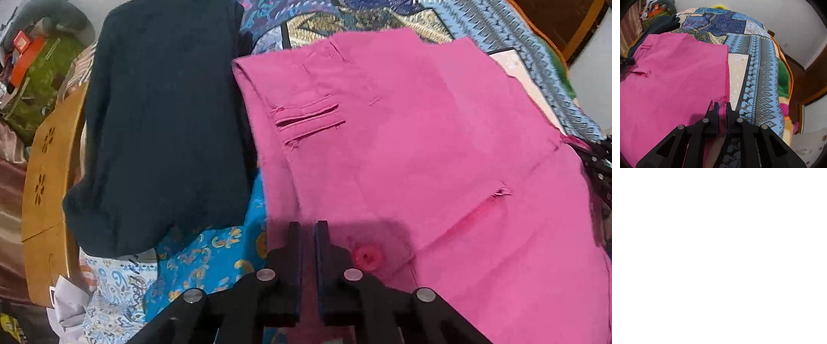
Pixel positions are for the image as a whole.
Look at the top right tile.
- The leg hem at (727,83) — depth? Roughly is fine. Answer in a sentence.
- The range from the camera to the leg hem at (727,83) is 15 cm.
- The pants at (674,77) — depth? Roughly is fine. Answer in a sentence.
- The range from the camera to the pants at (674,77) is 14 cm.
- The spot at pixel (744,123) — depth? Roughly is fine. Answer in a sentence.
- The range from the camera to the spot at pixel (744,123) is 7 cm.
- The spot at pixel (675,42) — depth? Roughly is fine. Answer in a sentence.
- The range from the camera to the spot at pixel (675,42) is 16 cm.
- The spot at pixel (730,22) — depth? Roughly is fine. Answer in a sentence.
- The range from the camera to the spot at pixel (730,22) is 32 cm.
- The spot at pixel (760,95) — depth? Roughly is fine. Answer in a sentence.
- The range from the camera to the spot at pixel (760,95) is 14 cm.
